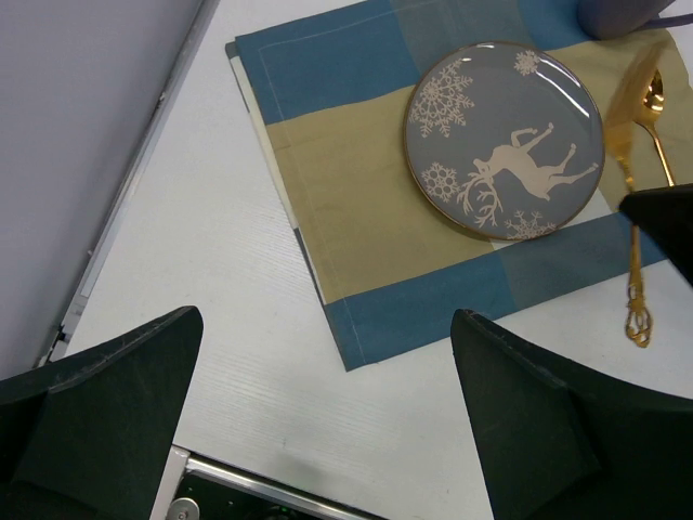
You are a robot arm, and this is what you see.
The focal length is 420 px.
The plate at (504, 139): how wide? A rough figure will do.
Around 212 millimetres.
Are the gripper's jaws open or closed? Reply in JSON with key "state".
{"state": "open"}
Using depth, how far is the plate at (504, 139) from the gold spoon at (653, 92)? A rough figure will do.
Around 175 millimetres.
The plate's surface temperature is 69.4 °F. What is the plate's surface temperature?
The plate's surface temperature is 69.4 °F.
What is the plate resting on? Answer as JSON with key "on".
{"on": "blue and tan checked cloth"}
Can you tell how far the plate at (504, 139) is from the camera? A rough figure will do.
Around 444 millimetres.
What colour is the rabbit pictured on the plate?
The plate shows a deer with antlers rather than a rabbit, and it is light beige.
